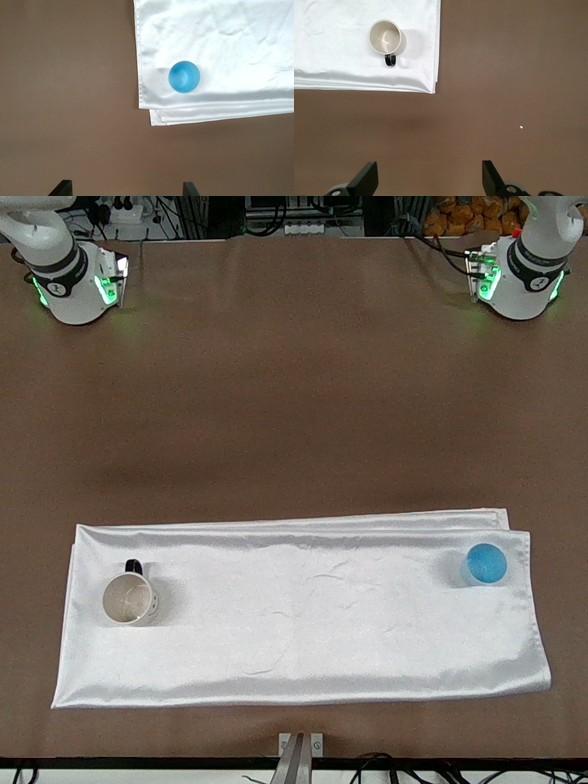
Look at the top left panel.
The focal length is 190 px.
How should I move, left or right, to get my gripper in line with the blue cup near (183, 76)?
Right
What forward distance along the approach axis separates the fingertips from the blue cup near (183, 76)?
33 centimeters
